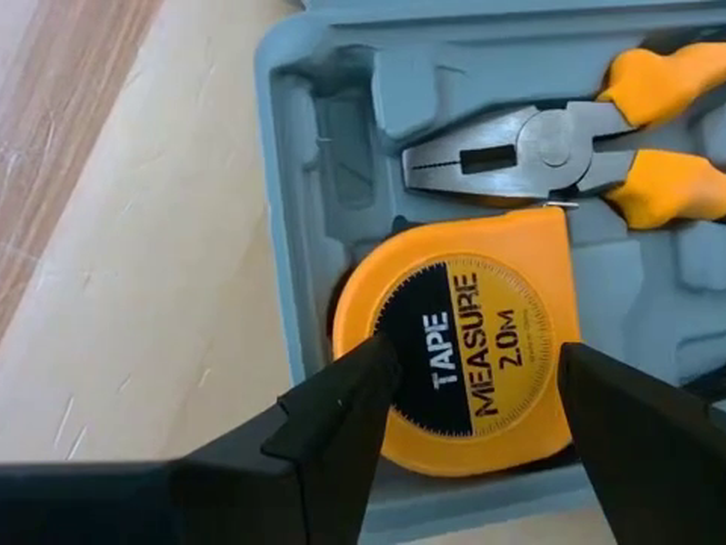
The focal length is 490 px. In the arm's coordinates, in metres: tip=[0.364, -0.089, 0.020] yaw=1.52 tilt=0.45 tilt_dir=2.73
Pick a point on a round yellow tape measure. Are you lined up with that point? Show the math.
Round yellow tape measure: at (457, 341)
Where the gripper would land: (483, 362)
Offset right in the image ≈ -0.006 m
Offset up in the image ≈ 0.005 m
Image right, in the arm's axes = (cos(yaw), sin(yaw)) = (cos(1.52), sin(1.52)) = (0.051, 0.999)
Image up, in the arm's axes = (-sin(yaw), cos(yaw)) = (-0.999, 0.051)
Move = offset right · image right + offset up · image up = -0.006 · (0.051, 0.999) + 0.005 · (-0.999, 0.051) = (-0.005, -0.006) m
Goal = tip + move = (0.364, -0.089) + (-0.005, -0.006) = (0.359, -0.095) m
Distance to move = √((-0.005)² + (-0.006)²) = 0.008 m
Lined up (within 0.02 m)? 0.008 < 0.02, so yes
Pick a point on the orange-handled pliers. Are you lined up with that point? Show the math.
Orange-handled pliers: at (667, 185)
Where the gripper would land: (483, 362)
Offset right in the image ≈ 0.047 m
Offset up in the image ≈ 0.041 m
Image right, in the arm's axes = (cos(yaw), sin(yaw)) = (cos(1.52), sin(1.52)) = (0.051, 0.999)
Image up, in the arm's axes = (-sin(yaw), cos(yaw)) = (-0.999, 0.051)
Move = offset right · image right + offset up · image up = 0.047 · (0.051, 0.999) + 0.041 · (-0.999, 0.051) = (-0.039, 0.049) m
Goal = tip + move = (0.364, -0.089) + (-0.039, 0.049) = (0.325, -0.040) m
Distance to move = √((-0.039)² + 0.049²) = 0.063 m
Lined up (within 0.02 m)? 0.063 ≥ 0.02, so no
